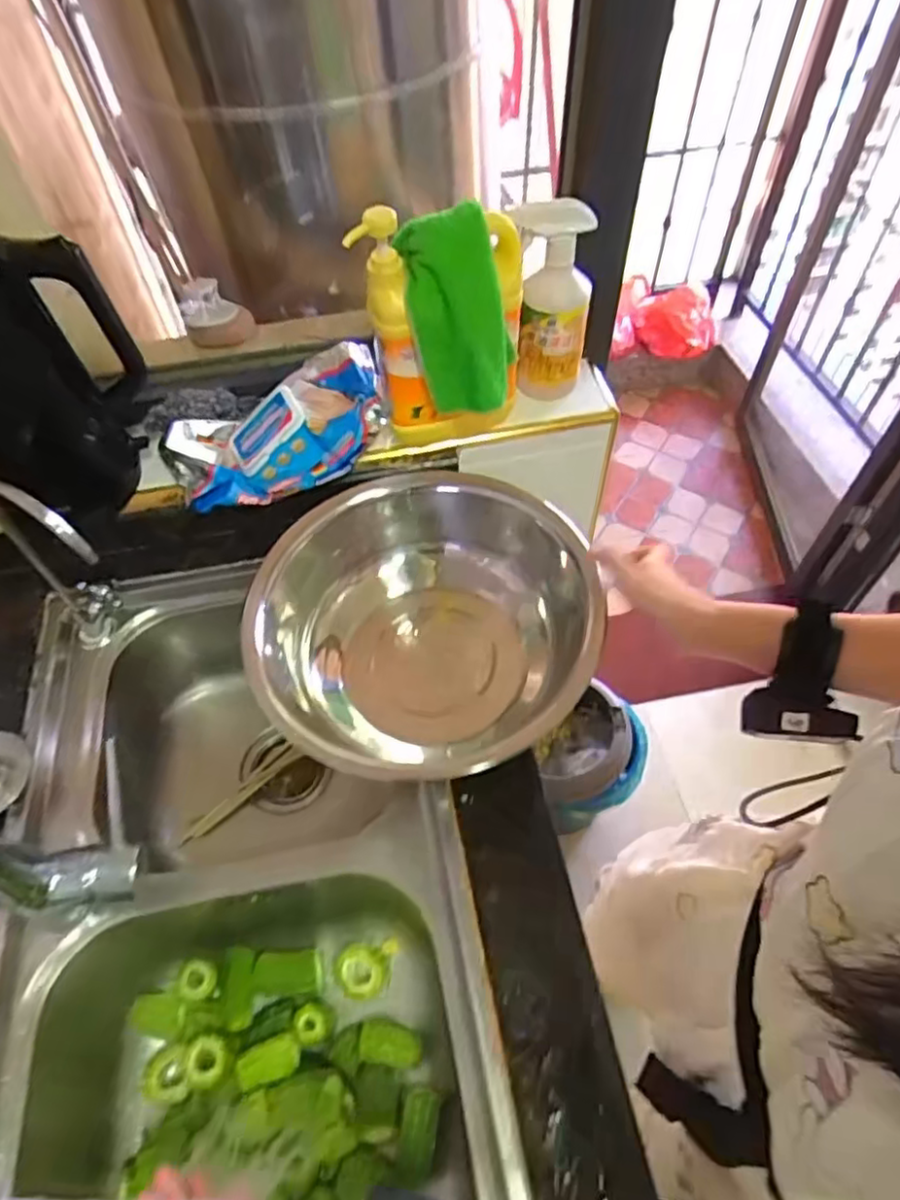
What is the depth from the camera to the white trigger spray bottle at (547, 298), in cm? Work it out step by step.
Edges: (552, 199), (564, 397)
True size across the line of sight ≈ 22.3 cm
Size in pixels = sqrt((564 - 552)^2 + (397 - 199)^2) = 198 px
Focal length ≈ 660 px
Depth = focal length * true size / size in pixels = 660 * 22.3 / 198 = 74.3 cm
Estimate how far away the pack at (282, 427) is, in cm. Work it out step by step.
Edges: (172, 473), (378, 373)
True size across the line of sight ≈ 25.1 cm
Size in pixels = sqrt((378 - 172)^2 + (473 - 373)^2) = 229 px
Depth = focal length * true size / size in pixels = 660 * 25.1 / 229 = 72.3 cm
